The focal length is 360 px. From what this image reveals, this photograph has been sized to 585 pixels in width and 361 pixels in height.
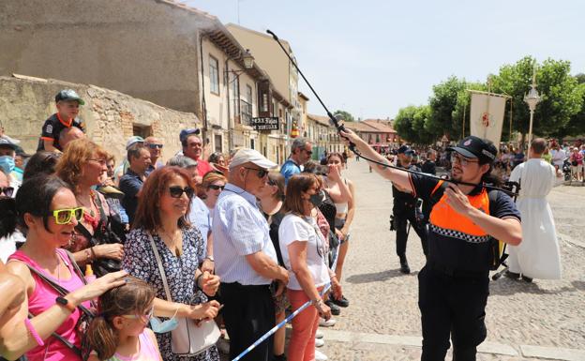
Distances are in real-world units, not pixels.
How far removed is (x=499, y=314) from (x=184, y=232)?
12.1ft

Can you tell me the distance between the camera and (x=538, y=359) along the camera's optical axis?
10.3 feet

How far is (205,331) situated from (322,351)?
5.67 feet

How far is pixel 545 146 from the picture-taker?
4.85m

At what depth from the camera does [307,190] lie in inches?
115

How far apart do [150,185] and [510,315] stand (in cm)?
404

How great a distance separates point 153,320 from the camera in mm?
1852

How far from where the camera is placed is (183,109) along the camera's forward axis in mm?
14242

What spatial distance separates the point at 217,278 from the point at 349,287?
125 inches

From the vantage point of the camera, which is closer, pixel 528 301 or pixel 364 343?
pixel 364 343

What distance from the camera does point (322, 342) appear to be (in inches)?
138

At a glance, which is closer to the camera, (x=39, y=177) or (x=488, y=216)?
(x=39, y=177)

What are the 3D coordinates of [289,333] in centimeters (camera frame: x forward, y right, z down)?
(382, -4, 163)

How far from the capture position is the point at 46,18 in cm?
1341

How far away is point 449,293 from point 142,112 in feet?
29.7

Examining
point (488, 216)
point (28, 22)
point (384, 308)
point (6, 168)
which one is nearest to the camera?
point (488, 216)

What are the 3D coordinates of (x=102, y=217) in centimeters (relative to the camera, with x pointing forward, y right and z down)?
(251, -133, 26)

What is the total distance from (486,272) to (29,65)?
55.1 feet

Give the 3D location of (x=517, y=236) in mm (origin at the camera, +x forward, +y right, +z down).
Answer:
(2205, 1387, 346)

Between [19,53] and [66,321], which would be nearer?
[66,321]

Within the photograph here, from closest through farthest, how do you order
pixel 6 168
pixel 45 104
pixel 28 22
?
pixel 6 168
pixel 45 104
pixel 28 22

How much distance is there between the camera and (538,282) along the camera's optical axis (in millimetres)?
4953

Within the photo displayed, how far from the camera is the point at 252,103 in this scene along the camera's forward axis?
22.4 meters
